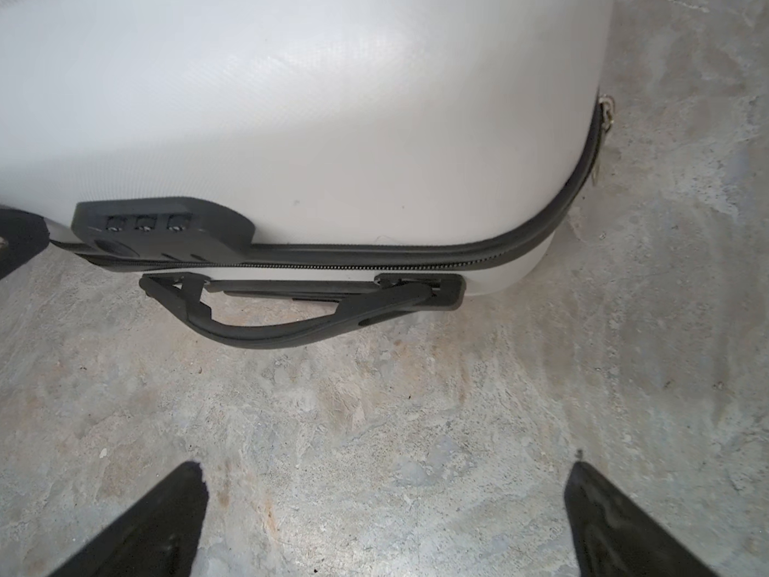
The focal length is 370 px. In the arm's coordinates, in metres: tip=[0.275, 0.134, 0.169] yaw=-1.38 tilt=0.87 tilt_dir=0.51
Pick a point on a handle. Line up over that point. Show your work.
Handle: at (367, 308)
Spot straight below the gripper: (459, 441)
Gap right in the image: about -0.022 m
Gap up in the image: about 0.058 m
Image right, in the arm's axes = (cos(yaw), sin(yaw)) = (cos(-1.38), sin(-1.38)) = (0.190, -0.982)
Image up, in the arm's axes = (-sin(yaw), cos(yaw)) = (0.982, 0.190)
Move = gap right * image right + gap up * image up = -0.022 * (0.190, -0.982) + 0.058 * (0.982, 0.190) = (0.053, 0.033) m
Target = tip + move = (0.275, 0.134) + (0.053, 0.033) = (0.328, 0.167) m
Length of the move = sqrt(0.053^2 + 0.033^2) = 0.062 m
Lined up already (within 0.02 m)? 0.062 >= 0.02, so no
